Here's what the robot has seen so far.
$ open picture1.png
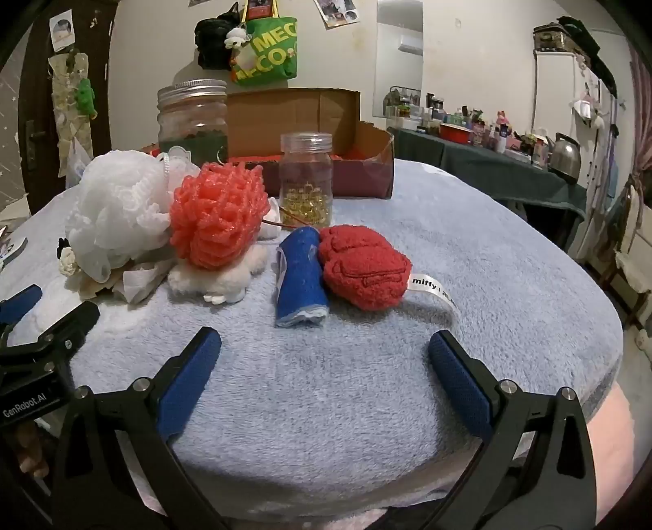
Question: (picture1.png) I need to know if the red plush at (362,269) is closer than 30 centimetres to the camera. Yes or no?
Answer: Yes

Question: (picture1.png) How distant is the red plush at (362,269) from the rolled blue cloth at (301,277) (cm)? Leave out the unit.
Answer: 3.1

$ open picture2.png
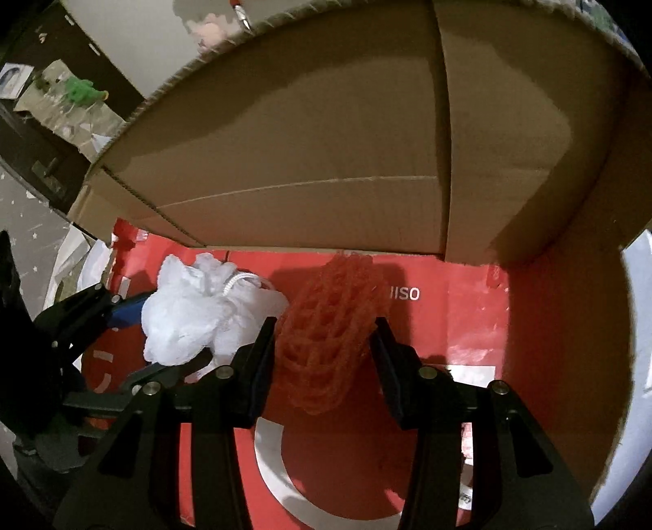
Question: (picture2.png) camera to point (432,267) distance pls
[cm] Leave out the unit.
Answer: 14.4

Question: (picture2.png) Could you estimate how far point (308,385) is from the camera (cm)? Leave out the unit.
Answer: 9.2

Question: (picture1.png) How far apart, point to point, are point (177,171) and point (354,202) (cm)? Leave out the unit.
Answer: 17.9

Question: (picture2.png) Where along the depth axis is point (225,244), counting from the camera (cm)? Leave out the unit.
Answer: 20.8

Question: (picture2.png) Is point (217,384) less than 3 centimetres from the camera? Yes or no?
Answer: No

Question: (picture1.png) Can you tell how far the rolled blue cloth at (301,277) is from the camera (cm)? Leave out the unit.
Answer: 12.7

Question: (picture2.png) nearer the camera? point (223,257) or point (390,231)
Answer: point (390,231)

